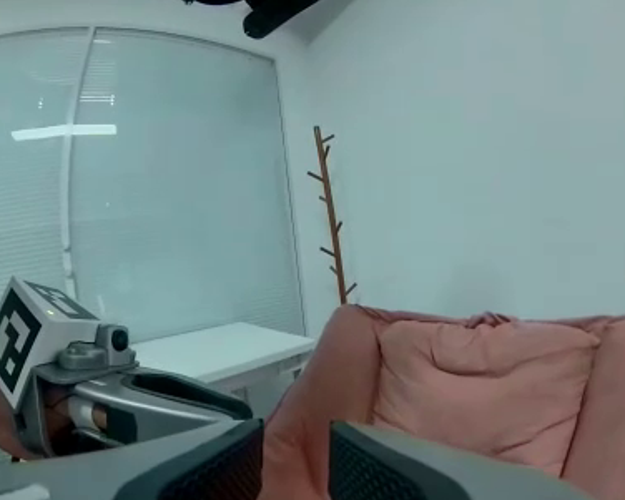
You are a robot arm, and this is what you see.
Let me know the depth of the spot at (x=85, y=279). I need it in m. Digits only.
0.812
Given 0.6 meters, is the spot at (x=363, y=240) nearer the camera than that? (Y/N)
N
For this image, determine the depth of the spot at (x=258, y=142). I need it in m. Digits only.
1.457
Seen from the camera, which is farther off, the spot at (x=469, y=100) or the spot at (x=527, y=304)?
spot at (x=469, y=100)
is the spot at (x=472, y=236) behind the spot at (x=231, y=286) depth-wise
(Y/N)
N
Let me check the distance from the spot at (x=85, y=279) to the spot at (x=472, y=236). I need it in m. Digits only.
1.561
